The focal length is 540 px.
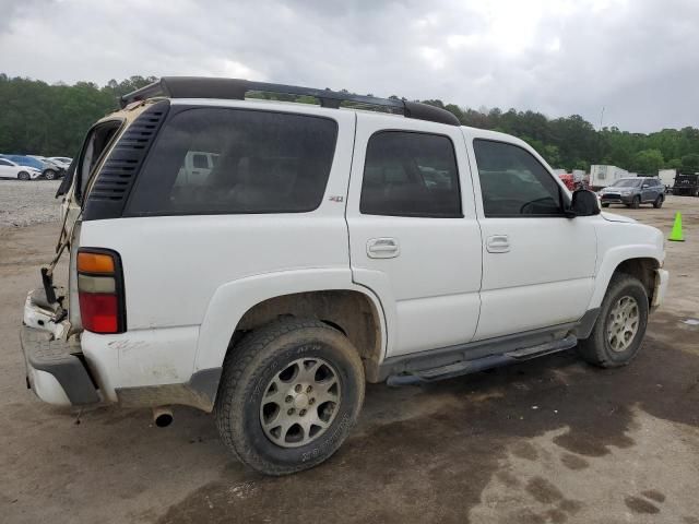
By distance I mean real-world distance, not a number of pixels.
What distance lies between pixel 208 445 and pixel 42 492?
88 cm

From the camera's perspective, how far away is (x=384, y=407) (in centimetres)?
382

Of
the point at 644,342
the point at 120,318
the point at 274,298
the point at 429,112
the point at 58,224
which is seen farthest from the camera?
the point at 58,224

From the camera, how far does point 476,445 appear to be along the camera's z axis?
3.29 m

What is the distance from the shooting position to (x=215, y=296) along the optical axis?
2.51 meters

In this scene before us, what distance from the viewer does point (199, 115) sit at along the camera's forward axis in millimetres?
2607

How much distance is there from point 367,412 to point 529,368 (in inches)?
67.8

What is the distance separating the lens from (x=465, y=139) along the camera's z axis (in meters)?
3.51

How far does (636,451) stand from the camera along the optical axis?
327 cm

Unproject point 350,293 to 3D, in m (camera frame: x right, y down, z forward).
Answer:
(0.00, 0.17, 3.03)

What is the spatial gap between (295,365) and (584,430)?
6.57 feet

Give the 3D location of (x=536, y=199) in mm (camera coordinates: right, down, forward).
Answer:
(1317, -441, 3818)

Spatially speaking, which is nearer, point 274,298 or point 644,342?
point 274,298

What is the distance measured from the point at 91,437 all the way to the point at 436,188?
103 inches

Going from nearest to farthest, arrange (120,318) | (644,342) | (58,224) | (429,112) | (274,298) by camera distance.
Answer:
1. (120,318)
2. (274,298)
3. (429,112)
4. (644,342)
5. (58,224)

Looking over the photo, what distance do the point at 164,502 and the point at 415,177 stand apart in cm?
222

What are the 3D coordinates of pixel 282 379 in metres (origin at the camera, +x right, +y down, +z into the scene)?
(-0.36, 0.62, 2.88)

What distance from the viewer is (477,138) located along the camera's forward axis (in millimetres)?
3578

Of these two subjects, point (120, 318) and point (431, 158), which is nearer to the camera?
point (120, 318)

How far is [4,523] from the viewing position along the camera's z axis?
2525mm

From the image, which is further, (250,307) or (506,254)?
(506,254)

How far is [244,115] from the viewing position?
8.93 feet

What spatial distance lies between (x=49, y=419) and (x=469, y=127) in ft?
11.0
